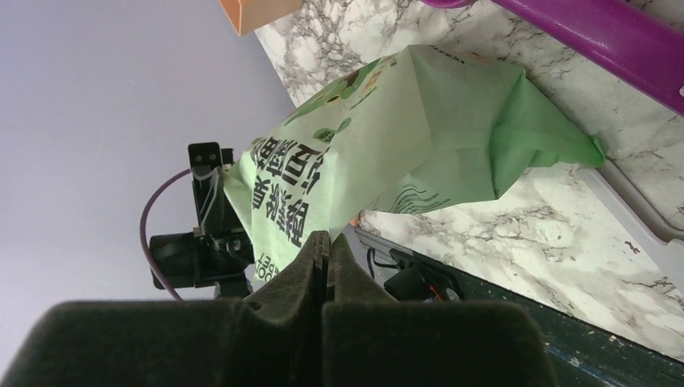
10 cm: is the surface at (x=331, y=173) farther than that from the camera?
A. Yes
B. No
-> A
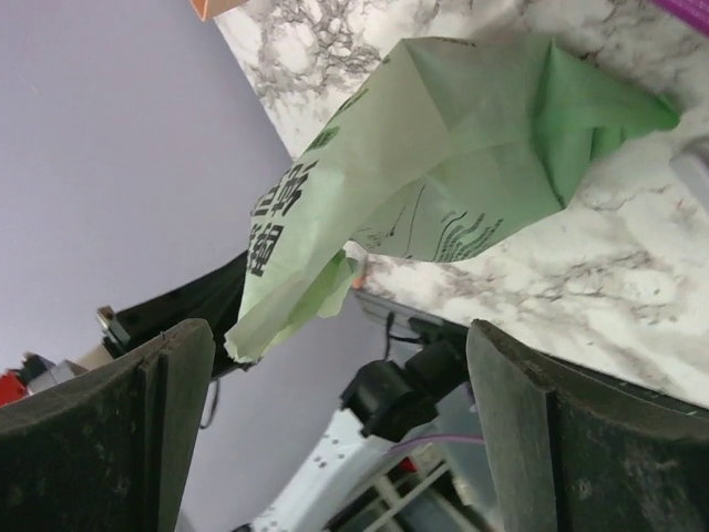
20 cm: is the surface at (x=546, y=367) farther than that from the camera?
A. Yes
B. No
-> B
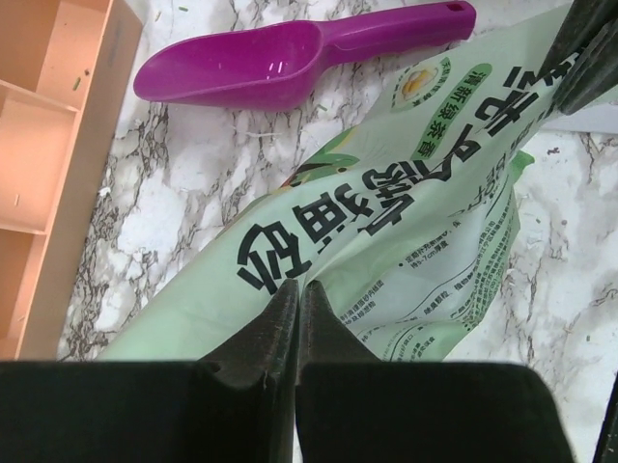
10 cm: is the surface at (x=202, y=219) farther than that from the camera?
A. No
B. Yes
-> B
